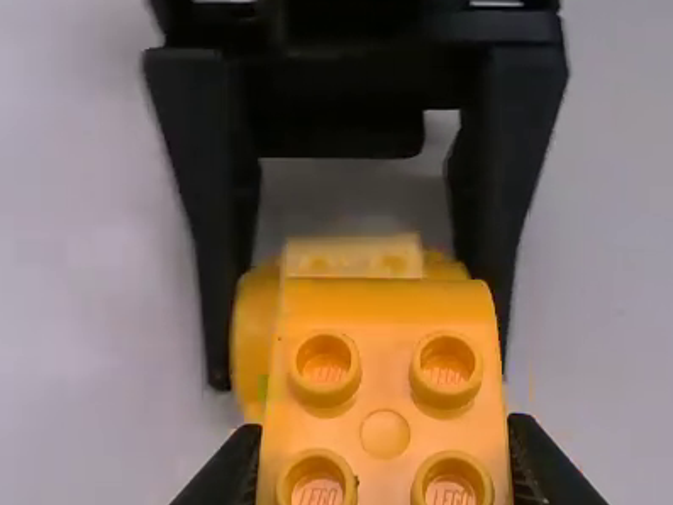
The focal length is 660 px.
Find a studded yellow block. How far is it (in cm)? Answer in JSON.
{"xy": [363, 338], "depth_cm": 9.3}
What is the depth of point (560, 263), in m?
0.20
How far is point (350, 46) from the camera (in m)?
0.16
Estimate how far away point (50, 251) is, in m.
0.20
